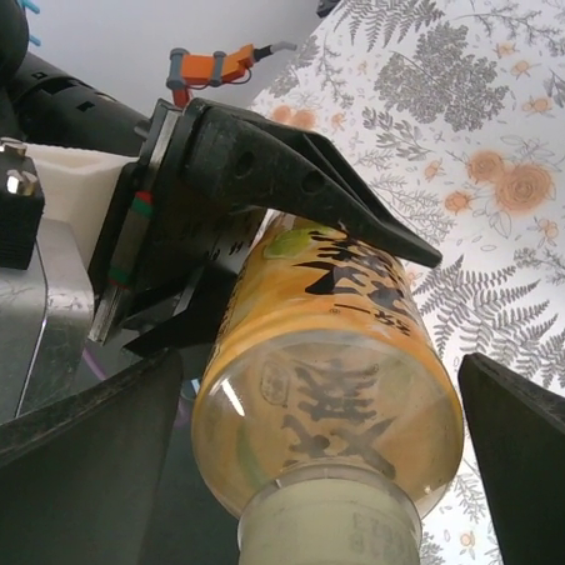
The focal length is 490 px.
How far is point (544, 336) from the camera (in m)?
0.37
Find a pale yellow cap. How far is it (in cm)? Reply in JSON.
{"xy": [324, 538], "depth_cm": 7.3}
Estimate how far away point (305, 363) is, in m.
0.10
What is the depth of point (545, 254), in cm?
38.6
